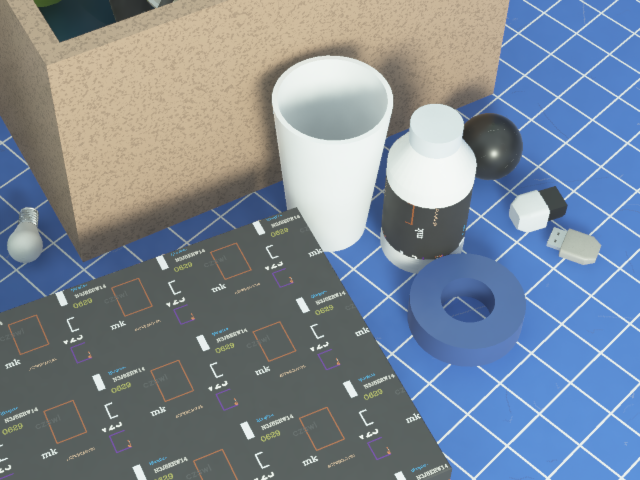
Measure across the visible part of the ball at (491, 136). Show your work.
True size: about 4.1 cm
Edge pixels: (484, 113), (504, 175)
Size in the image = sqrt((504 - 484)^2 + (175 - 113)^2) = 65 px
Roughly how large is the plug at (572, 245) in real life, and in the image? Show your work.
True size: about 3.1 cm
Edge pixels: (549, 237), (597, 254)
Size in the image = sqrt((597 - 549)^2 + (254 - 237)^2) = 51 px
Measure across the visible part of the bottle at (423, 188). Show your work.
True size: about 5.0 cm
Edge pixels: (385, 184), (471, 193)
Size in the image = sqrt((471 - 385)^2 + (193 - 184)^2) = 86 px
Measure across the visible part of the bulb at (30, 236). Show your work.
True size: about 1.7 cm
Edge pixels: (15, 230), (41, 241)
Size in the image = sqrt((41 - 15)^2 + (241 - 230)^2) = 28 px
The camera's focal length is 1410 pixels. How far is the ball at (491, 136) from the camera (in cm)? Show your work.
Distance = focal length * true size / size in the image = 1410 * 4.1 / 65 = 88.9 cm
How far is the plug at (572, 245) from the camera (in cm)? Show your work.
Distance = focal length * true size / size in the image = 1410 * 3.1 / 51 = 85.7 cm
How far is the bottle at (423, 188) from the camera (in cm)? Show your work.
Distance = focal length * true size / size in the image = 1410 * 5.0 / 86 = 82.0 cm
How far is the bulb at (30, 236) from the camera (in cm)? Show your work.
Distance = focal length * true size / size in the image = 1410 * 1.7 / 28 = 85.6 cm
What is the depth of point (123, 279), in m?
0.789
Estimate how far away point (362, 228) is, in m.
0.871
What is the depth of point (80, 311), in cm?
77.5
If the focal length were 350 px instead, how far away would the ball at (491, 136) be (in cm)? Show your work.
Distance = focal length * true size / size in the image = 350 * 4.1 / 65 = 22.1 cm
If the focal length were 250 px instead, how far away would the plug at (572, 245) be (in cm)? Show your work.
Distance = focal length * true size / size in the image = 250 * 3.1 / 51 = 15.2 cm
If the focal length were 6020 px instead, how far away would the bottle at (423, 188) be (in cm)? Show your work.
Distance = focal length * true size / size in the image = 6020 * 5.0 / 86 = 350.0 cm
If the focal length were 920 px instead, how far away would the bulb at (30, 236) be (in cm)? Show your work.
Distance = focal length * true size / size in the image = 920 * 1.7 / 28 = 55.9 cm
